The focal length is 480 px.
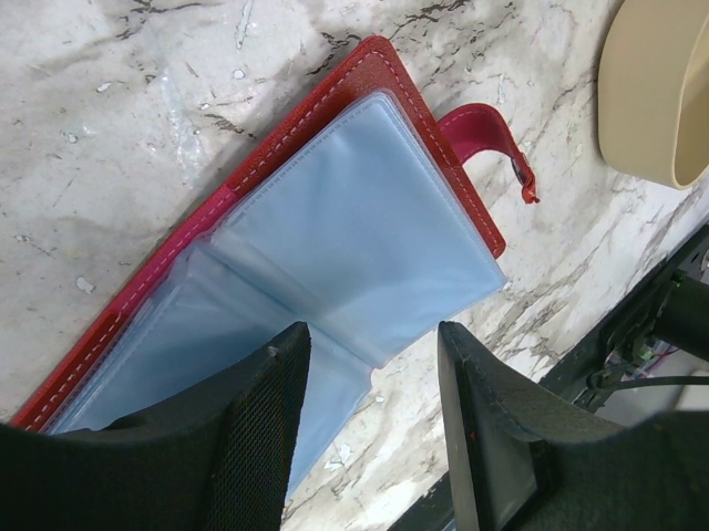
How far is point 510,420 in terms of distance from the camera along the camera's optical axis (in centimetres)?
7.0

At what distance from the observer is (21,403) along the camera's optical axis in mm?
125

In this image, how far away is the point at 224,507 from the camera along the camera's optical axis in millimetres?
74

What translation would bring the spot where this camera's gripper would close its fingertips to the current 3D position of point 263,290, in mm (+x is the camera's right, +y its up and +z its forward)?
(-32, 13, -7)

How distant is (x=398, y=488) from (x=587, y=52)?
240 millimetres

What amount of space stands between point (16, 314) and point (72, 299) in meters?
0.011

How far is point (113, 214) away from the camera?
0.396 feet

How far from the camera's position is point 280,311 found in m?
0.149

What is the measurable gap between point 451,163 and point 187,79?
0.286 feet

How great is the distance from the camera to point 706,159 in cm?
25.1

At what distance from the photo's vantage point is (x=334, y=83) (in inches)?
5.24

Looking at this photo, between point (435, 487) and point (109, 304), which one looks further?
point (435, 487)

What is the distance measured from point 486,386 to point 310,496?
154 mm

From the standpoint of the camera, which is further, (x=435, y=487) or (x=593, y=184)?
(x=435, y=487)

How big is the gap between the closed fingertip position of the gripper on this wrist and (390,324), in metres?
0.021

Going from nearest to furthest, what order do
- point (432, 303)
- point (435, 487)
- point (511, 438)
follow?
point (511, 438)
point (432, 303)
point (435, 487)

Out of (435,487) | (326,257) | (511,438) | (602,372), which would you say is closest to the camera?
(511,438)

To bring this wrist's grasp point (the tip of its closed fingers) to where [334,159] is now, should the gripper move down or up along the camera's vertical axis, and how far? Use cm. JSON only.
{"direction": "up", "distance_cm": 4.8}

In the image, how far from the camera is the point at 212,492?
69 mm

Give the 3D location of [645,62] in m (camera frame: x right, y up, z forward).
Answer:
(0.122, 0.085, 0.191)

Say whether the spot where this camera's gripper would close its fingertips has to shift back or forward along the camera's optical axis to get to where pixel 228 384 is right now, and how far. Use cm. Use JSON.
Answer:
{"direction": "back", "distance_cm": 5.5}

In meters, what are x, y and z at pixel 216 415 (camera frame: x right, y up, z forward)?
(-0.021, -0.024, 0.077)

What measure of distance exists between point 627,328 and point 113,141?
0.398 m

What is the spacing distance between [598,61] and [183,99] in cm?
19.5

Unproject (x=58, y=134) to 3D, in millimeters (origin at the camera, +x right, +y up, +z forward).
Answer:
(-63, 28, 108)

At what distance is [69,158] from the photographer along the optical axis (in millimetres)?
111

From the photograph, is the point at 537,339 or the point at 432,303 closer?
the point at 432,303
